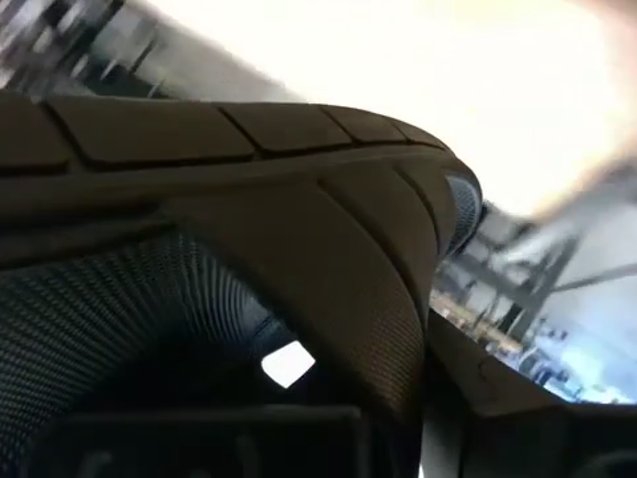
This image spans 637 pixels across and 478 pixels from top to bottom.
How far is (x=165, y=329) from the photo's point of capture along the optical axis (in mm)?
74

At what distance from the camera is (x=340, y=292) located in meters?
0.071

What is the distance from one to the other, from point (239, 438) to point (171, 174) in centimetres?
4.4

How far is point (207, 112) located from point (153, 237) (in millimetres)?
29

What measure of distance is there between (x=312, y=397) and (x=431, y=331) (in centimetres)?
3.2

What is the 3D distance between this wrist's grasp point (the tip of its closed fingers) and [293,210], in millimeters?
47

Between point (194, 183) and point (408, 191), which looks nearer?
point (194, 183)

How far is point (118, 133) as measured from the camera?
67 mm

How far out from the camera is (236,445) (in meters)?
0.036

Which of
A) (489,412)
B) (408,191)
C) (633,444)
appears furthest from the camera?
(408,191)

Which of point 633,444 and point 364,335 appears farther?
point 364,335

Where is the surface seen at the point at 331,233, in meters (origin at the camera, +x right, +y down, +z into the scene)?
(0.002, -0.001, 0.078)

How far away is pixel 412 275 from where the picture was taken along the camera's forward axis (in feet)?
0.281

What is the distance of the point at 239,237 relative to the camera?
6.7cm

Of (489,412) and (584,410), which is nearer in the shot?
(584,410)

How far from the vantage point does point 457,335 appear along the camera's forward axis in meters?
0.081

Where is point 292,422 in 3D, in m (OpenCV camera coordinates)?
(-0.002, 0.015, 0.035)

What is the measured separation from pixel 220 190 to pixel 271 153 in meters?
0.017

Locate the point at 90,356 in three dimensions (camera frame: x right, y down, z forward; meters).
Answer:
(-0.034, 0.018, 0.066)

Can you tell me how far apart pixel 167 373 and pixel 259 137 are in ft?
0.155

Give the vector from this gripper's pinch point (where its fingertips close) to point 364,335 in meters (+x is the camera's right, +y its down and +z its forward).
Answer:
(-0.012, -0.004, -0.039)

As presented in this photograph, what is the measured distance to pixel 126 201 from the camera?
0.061 metres

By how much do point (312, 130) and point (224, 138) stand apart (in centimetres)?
2.3

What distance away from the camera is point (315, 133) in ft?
0.309

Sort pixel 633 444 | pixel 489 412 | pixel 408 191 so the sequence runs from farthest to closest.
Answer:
1. pixel 408 191
2. pixel 489 412
3. pixel 633 444
